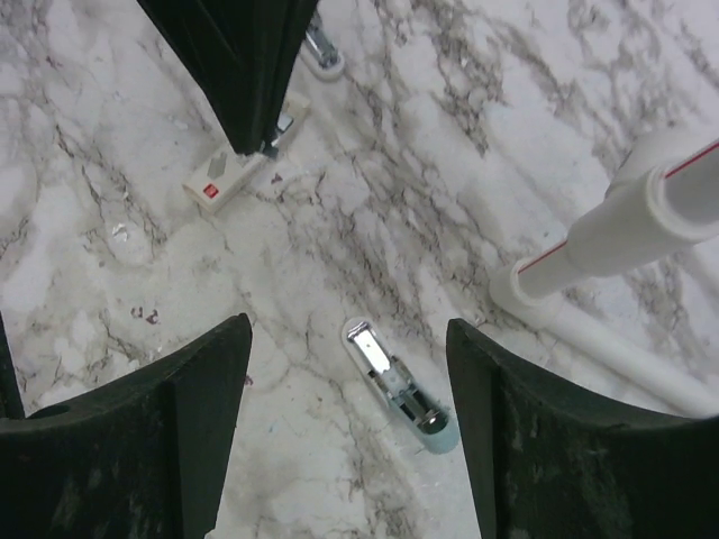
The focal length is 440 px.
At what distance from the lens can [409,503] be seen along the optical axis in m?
0.301

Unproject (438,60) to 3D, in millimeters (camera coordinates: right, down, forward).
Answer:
(66, -186, 383)

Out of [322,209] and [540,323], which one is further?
[322,209]

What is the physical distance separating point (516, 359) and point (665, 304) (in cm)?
33.0

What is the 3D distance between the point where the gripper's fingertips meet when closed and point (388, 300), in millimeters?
184

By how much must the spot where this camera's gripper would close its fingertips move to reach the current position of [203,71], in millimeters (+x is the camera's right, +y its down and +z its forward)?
(-59, -102, 30)

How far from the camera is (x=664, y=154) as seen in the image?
18.0 cm

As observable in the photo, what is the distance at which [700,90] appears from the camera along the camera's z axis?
409 millimetres

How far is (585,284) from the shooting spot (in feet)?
1.155

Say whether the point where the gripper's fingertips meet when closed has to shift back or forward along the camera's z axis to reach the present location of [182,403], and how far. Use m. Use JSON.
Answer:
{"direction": "back", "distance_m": 0.054}

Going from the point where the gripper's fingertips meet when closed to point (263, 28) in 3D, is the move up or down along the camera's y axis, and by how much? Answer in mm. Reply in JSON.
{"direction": "up", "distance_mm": 105}

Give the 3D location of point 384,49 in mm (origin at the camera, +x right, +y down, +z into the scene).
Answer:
(19, -193, 379)

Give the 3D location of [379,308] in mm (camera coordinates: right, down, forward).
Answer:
(12, 26, 329)

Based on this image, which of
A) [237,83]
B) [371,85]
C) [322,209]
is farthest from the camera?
[371,85]

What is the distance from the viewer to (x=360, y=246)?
33.8 centimetres

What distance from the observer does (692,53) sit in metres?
0.418

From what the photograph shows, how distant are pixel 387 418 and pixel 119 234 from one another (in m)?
0.235

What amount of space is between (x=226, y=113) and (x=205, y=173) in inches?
5.44

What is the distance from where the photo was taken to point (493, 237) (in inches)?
13.86

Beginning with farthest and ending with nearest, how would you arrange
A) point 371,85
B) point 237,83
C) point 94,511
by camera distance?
point 371,85 > point 237,83 > point 94,511

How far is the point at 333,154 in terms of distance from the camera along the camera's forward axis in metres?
0.353

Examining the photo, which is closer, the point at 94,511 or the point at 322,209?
the point at 94,511

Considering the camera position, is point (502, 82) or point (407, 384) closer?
point (407, 384)

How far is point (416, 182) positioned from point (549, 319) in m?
0.145

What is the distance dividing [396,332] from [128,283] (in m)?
0.196

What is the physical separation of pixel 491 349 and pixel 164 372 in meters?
0.078

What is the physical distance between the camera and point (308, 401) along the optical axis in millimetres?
309
